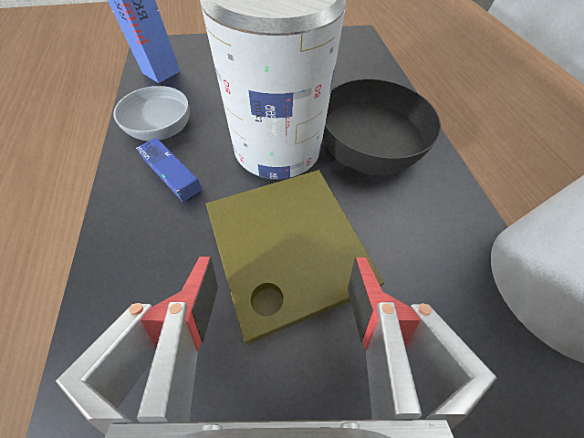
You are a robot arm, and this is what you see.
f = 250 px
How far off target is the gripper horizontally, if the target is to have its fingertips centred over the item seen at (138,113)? Approx. 20 centimeters
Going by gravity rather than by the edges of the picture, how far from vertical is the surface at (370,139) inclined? Approx. 90 deg
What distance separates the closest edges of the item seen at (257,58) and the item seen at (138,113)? Approx. 5 centimeters
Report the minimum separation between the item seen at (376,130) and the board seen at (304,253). Approx. 3 centimeters
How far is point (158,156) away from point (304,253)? Approx. 14 centimeters
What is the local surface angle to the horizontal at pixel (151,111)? Approx. 0 deg
